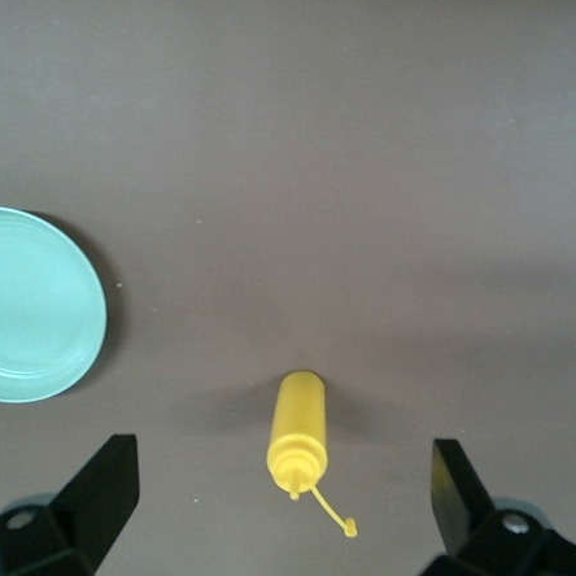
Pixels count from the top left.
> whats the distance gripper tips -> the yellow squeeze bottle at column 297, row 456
It's 0.238 m.
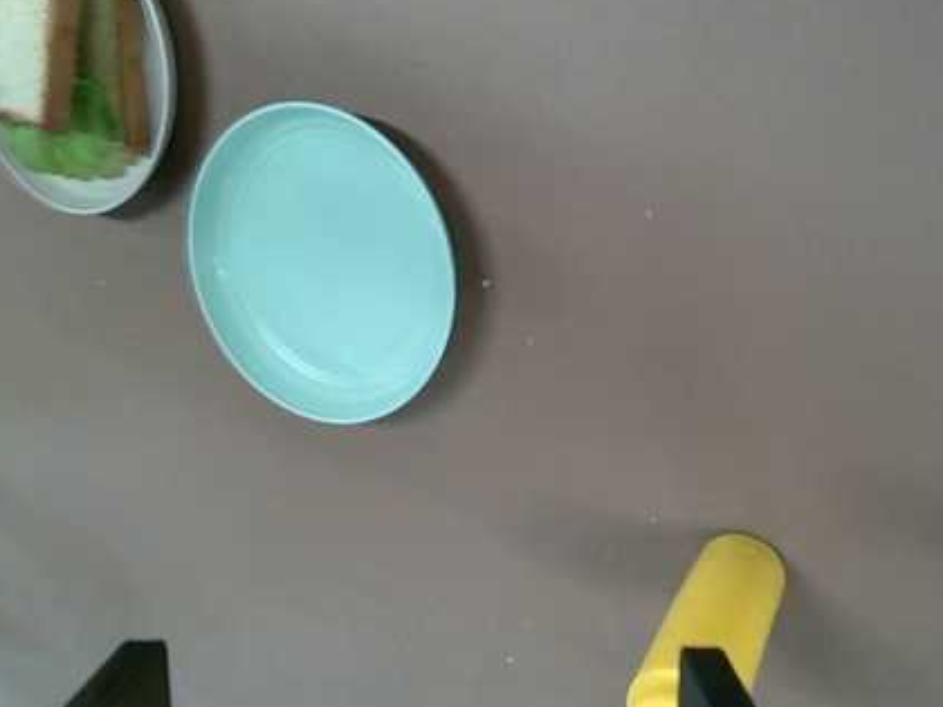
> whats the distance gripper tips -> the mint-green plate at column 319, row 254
It's 0.416 m.
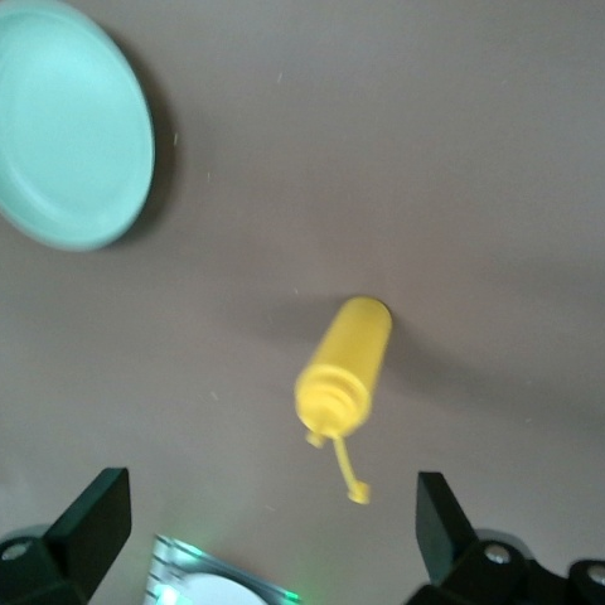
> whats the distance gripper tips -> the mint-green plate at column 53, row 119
It's 0.425 m.
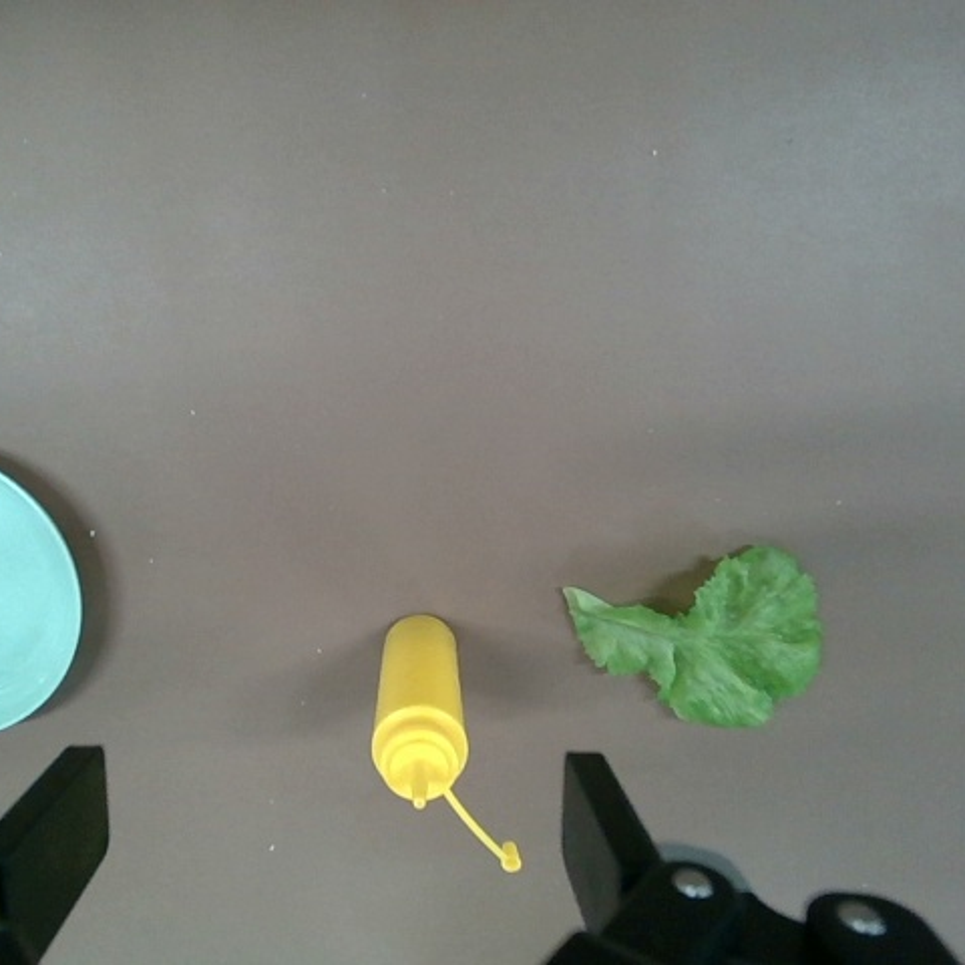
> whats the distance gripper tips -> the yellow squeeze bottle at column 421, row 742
It's 0.212 m.
